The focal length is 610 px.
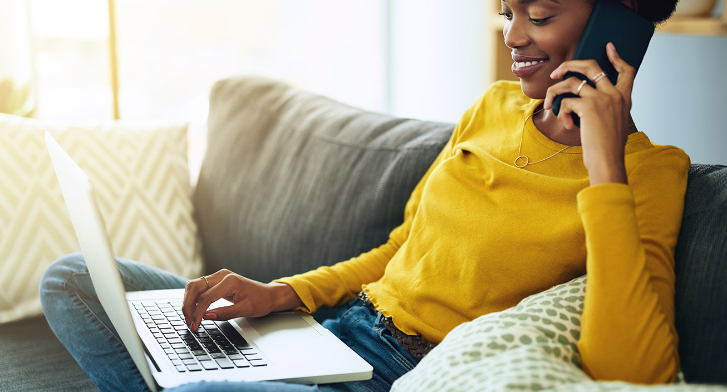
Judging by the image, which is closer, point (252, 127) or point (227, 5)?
point (252, 127)

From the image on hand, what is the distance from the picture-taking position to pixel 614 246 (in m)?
0.75

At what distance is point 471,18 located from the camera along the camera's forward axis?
245cm

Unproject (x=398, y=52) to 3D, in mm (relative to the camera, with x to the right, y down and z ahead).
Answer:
(176, -714, 3049)

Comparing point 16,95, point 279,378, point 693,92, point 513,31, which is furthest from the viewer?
point 16,95

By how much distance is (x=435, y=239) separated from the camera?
106cm

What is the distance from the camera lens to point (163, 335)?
948mm

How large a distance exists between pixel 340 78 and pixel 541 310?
2528mm

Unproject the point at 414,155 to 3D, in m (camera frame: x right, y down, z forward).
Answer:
(0.11, -0.09, 1.34)

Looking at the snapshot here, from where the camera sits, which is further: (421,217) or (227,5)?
(227,5)

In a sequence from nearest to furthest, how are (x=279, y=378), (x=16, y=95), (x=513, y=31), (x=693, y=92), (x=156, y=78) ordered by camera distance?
(x=279, y=378) < (x=513, y=31) < (x=693, y=92) < (x=16, y=95) < (x=156, y=78)

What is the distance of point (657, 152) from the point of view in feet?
3.05

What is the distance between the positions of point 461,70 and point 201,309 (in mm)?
1829

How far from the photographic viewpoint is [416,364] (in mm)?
997

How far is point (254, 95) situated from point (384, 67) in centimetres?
135

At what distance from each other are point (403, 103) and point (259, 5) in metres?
0.86

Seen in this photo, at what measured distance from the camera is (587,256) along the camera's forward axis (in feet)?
2.68

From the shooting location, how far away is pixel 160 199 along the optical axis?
171cm

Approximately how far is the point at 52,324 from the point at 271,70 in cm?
221

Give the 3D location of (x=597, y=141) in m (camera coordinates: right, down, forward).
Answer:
(0.31, -0.07, 0.81)

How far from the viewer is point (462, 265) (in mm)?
989

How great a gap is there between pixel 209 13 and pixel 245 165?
1492 millimetres

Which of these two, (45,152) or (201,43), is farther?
(201,43)
